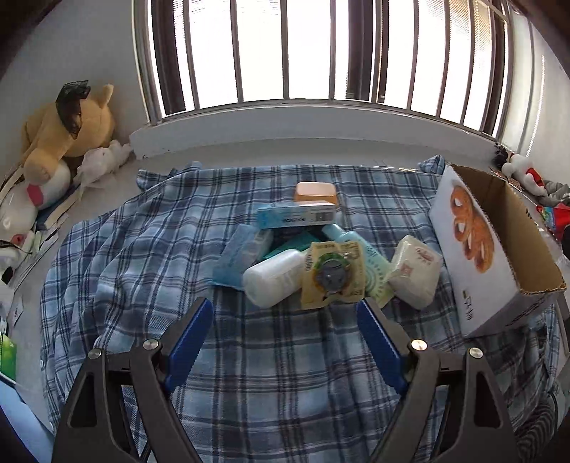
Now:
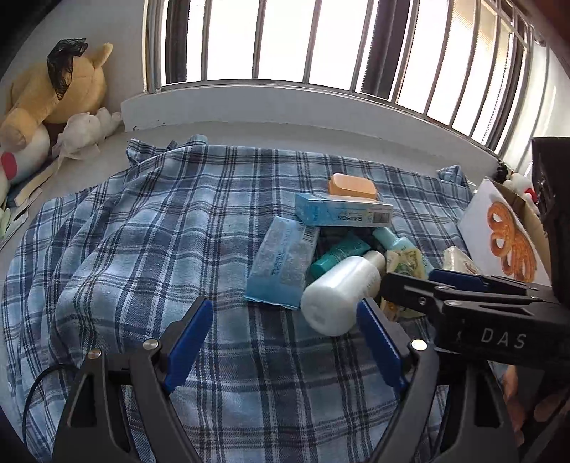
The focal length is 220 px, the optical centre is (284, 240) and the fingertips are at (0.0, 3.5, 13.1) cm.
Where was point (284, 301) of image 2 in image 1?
[236, 284]
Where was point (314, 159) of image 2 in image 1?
[287, 171]
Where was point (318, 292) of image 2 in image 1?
[247, 275]
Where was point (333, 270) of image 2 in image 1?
[266, 260]
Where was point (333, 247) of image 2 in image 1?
[284, 243]
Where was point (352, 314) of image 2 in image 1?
[272, 291]
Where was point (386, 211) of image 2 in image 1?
[327, 210]
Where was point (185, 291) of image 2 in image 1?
[173, 280]
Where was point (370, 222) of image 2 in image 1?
[313, 221]
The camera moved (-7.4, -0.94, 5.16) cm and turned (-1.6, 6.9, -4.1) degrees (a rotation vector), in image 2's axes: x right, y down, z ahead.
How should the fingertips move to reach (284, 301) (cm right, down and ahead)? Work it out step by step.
Same point in image 1: (236, 284)
Lens distortion: small
Without the rotation = (236, 284) rotated by (1.6, -6.9, 4.1) degrees = (205, 274)
Parallax in x = 205 − 284 = -79 px
Pixels from centre = 205 − 284 = -79 px
Depth = (focal length × move right − pixels from centre × move ahead) / parallax = (220 × (-7.4) − (-79) × 5.16) / (-79) = (-1628 − (-407.64)) / (-79) = -1220.36 / (-79) = 15.4 cm
Right of the camera = (x − centre x) × depth / focal length = (284 − 284) × 15.4 / 220 = 0.0 cm
Down from the camera = (y − centre y) × depth / focal length = (301 − 240) × 15.4 / 220 = 4.3 cm
Offset = (right, down, depth) − fingertips = (0.0, 4.3, 15.4) − (0.0, 3.5, 13.1) = (0.0, 0.8, 2.3) cm
If I closed now, would that point be between the fingertips? no
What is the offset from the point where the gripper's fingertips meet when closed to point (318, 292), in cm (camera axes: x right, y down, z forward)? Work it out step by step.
Same point in image 1: (247, 275)
Lens distortion: small
Without the rotation = (247, 275) rotated by (1.6, -6.9, 4.1) degrees = (217, 266)
Parallax in x = 217 − 318 = -101 px
Pixels from centre = 217 − 284 = -67 px
Depth = (focal length × move right − pixels from centre × move ahead) / parallax = (220 × (-7.4) − (-67) × 5.16) / (-101) = (-1628 − (-345.72)) / (-101) = -1282.28 / (-101) = 12.7 cm
Right of the camera = (x − centre x) × depth / focal length = (318 − 284) × 12.7 / 220 = 2.0 cm
Down from the camera = (y − centre y) × depth / focal length = (292 − 240) × 12.7 / 220 = 3.0 cm
Offset = (right, down, depth) − fingertips = (2.0, 3.0, 12.7) − (0.0, 3.5, 13.1) = (2.0, -0.5, -0.4) cm
If I closed now, would that point be between the fingertips? maybe
